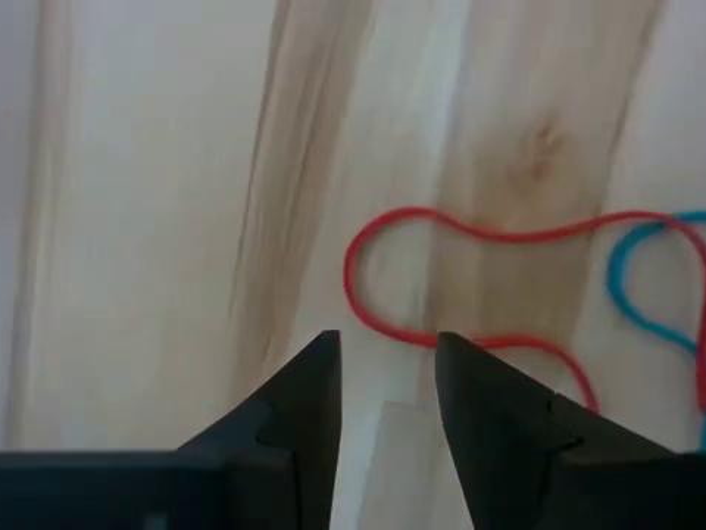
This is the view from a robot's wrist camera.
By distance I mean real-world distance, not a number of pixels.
| Euclidean pixel 289,71–pixel 436,248 | 5.4cm |
| distance from camera to pixel 436,248 | 11.6cm |
| camera depth of pixel 18,337 | 12.3cm |
| depth of pixel 289,71 | 11.0cm |
| depth to pixel 577,58 | 10.8cm |
| measured depth of pixel 99,149 | 11.4cm |
